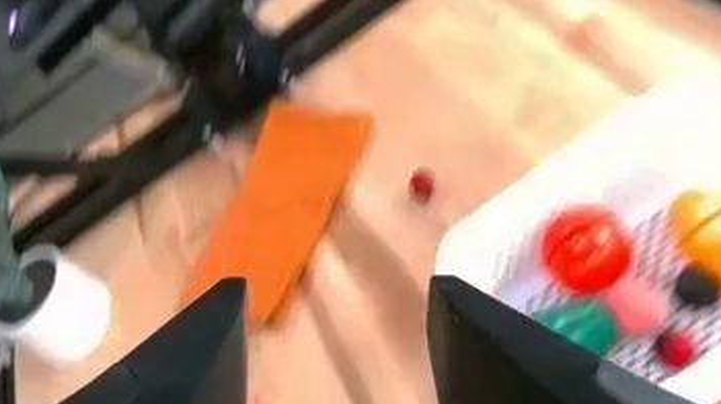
Do you know how wide the red ball at (584, 240) is?
a. 0.053 m
b. 0.036 m
-> a
For this image, determine the depth of the red ball at (584, 240).
a. 0.283 m
b. 0.414 m
-> b
What is the distance between the camera and the red berry at (674, 345)?
a. 0.125 m
b. 0.218 m
c. 0.380 m
-> c
